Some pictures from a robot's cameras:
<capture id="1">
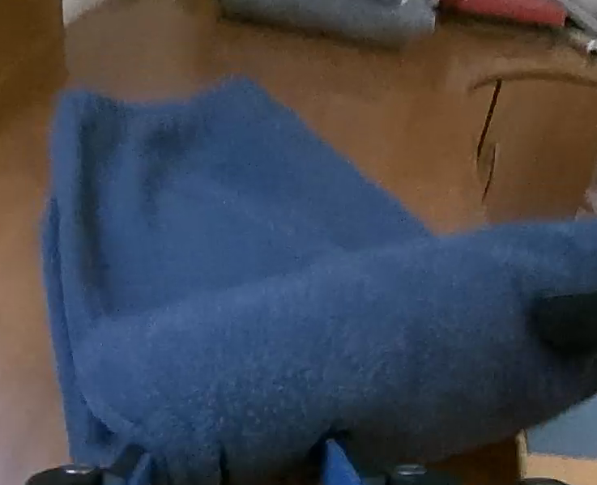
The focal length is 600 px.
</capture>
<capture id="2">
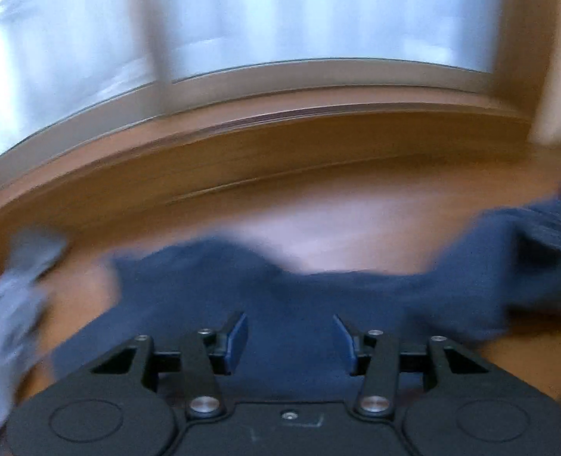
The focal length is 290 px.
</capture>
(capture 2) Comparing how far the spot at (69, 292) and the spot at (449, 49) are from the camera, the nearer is the spot at (69, 292).
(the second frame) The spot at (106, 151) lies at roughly thirty centimetres from the camera.
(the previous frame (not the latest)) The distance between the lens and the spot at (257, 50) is sixty-four centimetres.
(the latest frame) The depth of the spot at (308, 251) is twenty-seven centimetres.
